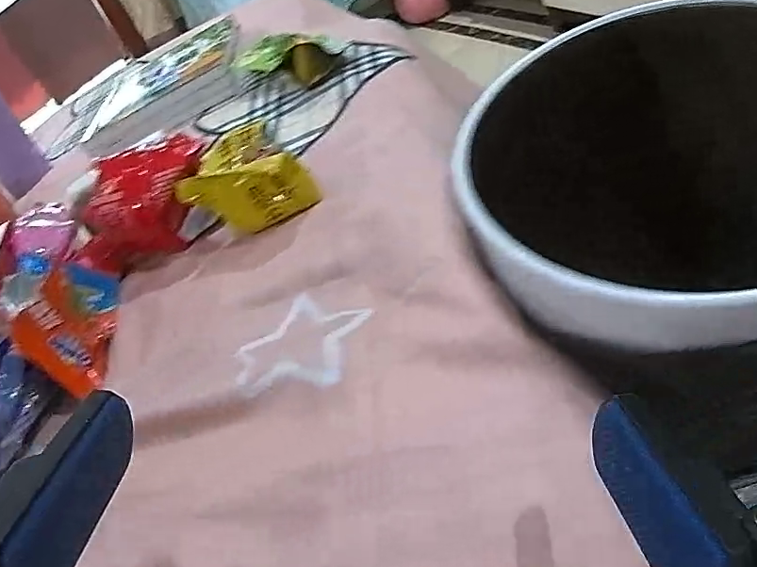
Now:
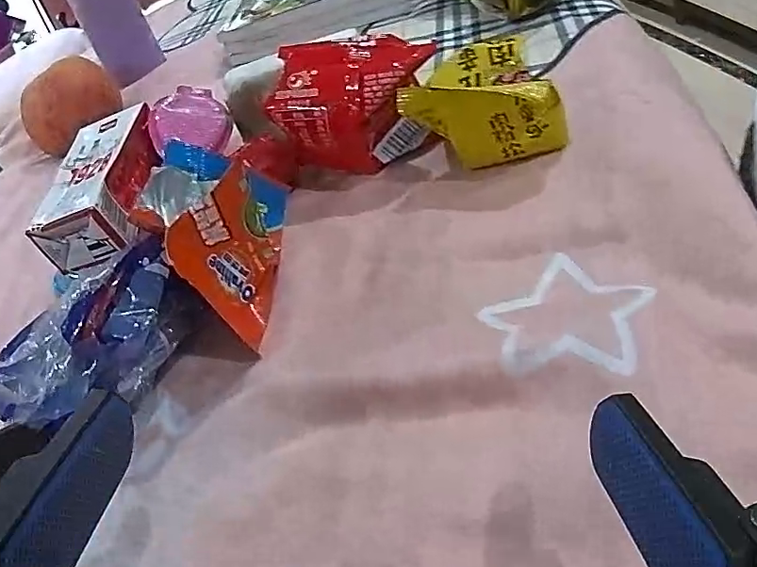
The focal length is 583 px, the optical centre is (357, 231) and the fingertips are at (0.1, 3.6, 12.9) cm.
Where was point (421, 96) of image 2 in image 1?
[192, 185]
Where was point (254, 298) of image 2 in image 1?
[92, 364]
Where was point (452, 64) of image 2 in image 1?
[217, 152]
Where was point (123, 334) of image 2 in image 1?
out of view
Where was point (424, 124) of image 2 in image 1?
[205, 206]
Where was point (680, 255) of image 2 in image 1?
[388, 281]
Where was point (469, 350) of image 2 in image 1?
[221, 383]
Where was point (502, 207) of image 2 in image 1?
[263, 263]
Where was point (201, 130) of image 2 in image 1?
[50, 238]
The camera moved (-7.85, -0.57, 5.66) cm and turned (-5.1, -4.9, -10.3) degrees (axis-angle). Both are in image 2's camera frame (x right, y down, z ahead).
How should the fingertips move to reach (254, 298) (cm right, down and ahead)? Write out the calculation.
Same point in image 1: (92, 364)
Lens distortion: too large to triangulate
Depth by eye ≈ 22.2 cm
Right of the camera = (x - centre x) × depth / focal length = (254 - 357) × 22.2 / 583 = -3.9 cm
Down from the camera = (y - centre y) × depth / focal length = (298 - 231) × 22.2 / 583 = 2.6 cm
From the fingertips = (right, down, depth) - fingertips = (-3.9, 2.6, 22.2) - (0.1, 3.6, 12.9) = (-4.0, -1.0, 9.3) cm
Would the fingertips close on that exact spot? no
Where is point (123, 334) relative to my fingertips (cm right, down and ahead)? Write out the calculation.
Same point in image 1: out of view, so can't triangulate
Depth by eye ≈ 19.4 cm
Right of the camera ≈ -8.4 cm
Down from the camera ≈ 3.7 cm
From the fingertips = (right, down, depth) - fingertips = (-8.4, 3.7, 19.4) - (0.1, 3.6, 12.9) = (-8.5, 0.1, 6.5) cm
Would the fingertips close on that exact spot? no
